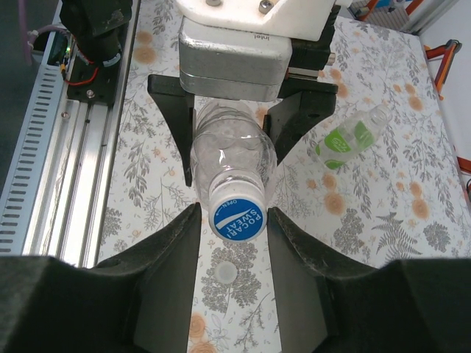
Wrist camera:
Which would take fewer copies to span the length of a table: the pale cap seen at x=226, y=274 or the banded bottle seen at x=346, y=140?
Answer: the banded bottle
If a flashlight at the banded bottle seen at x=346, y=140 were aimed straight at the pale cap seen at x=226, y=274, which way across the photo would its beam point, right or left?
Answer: left
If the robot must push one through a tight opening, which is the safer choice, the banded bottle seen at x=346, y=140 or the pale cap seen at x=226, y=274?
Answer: the pale cap
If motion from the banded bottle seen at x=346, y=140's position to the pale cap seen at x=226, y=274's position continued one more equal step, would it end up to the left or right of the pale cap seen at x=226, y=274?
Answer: left
